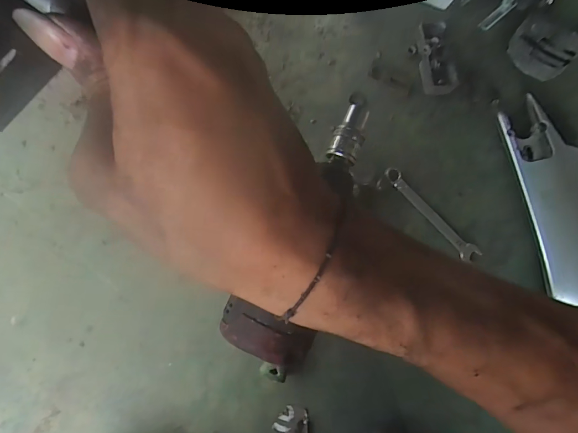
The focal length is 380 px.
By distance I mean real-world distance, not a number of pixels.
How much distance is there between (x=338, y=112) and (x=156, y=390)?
15.97 inches

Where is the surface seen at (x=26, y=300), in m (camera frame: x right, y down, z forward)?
(-0.297, 0.095, 0.429)

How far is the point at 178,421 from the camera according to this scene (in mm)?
433

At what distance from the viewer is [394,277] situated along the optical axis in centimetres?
14.3

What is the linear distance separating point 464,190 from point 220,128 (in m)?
0.491

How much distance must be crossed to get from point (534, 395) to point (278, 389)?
0.355 meters

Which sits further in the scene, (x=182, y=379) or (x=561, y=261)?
(x=561, y=261)

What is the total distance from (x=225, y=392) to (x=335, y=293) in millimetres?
381

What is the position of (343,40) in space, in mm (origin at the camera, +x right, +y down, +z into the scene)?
(72, -235, 506)

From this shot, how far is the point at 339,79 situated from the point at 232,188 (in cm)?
43.4

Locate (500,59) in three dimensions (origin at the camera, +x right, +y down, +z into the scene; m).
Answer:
(0.296, -0.220, 0.528)

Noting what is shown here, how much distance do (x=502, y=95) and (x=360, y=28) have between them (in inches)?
8.75

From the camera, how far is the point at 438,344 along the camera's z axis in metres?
0.142

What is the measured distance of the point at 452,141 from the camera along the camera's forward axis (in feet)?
1.689

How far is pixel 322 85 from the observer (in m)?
0.498

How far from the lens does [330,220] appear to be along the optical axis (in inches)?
5.51

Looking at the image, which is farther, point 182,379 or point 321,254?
point 182,379

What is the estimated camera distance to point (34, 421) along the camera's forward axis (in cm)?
41.5

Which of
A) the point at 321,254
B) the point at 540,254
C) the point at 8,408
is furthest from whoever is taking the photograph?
the point at 540,254

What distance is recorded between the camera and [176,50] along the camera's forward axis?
10.2 cm

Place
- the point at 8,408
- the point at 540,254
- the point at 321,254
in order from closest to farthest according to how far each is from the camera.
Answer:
1. the point at 321,254
2. the point at 8,408
3. the point at 540,254

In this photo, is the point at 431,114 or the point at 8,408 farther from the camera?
the point at 431,114

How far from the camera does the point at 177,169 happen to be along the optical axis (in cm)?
10.8
